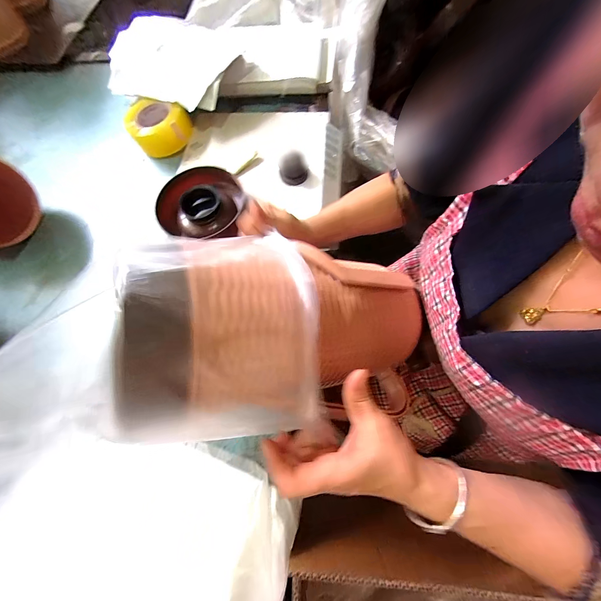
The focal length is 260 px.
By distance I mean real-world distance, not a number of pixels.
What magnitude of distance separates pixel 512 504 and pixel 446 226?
0.256 m

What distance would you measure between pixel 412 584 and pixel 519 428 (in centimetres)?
21.2

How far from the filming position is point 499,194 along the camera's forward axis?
199mm

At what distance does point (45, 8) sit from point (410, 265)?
3.461ft

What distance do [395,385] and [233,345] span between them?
21.6 cm

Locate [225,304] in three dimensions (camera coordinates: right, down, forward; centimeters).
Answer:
(-5.6, 0.3, 19.3)

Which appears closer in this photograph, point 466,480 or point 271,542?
point 466,480

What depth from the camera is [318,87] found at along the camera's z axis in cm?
55.0

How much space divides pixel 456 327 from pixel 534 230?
0.094 meters

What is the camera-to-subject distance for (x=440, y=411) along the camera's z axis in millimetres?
420

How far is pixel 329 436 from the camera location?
0.815 feet

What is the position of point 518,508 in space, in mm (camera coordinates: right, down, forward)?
(183, 175, 218)

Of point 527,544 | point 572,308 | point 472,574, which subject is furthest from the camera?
point 472,574

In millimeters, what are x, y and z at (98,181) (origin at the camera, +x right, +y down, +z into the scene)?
(-528, -310, 681)

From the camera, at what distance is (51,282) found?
0.471 m

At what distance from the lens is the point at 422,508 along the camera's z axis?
21.5cm

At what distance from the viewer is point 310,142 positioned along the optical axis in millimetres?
589

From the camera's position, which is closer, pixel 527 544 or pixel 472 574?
pixel 527 544

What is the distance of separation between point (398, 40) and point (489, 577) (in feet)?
2.989

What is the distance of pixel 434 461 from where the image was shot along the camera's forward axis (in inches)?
9.85

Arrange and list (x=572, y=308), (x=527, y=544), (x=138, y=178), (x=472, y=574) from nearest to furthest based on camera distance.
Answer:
(x=572, y=308) → (x=527, y=544) → (x=472, y=574) → (x=138, y=178)

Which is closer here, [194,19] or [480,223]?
[480,223]

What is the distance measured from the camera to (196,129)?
21.22 inches
